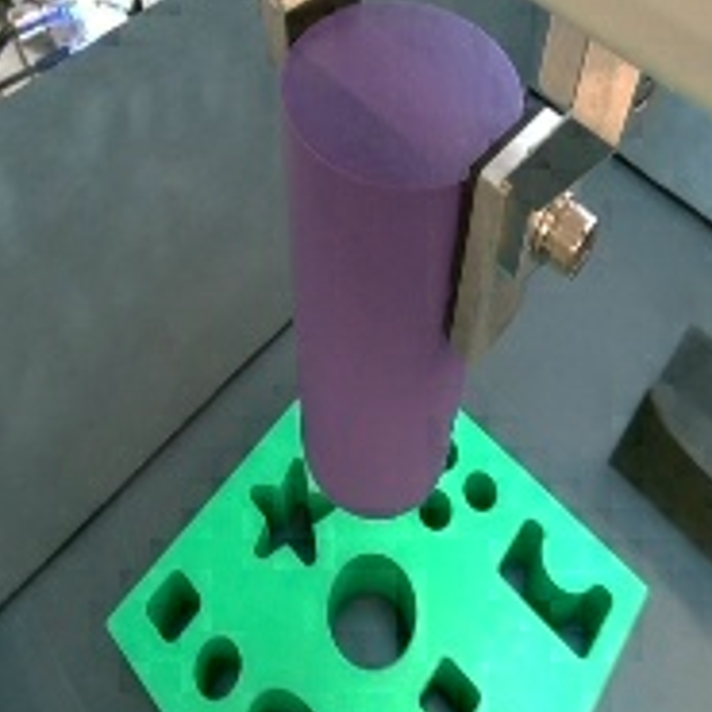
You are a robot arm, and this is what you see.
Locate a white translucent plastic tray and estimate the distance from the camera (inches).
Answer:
Not found
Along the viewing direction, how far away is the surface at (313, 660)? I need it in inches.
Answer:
13.5
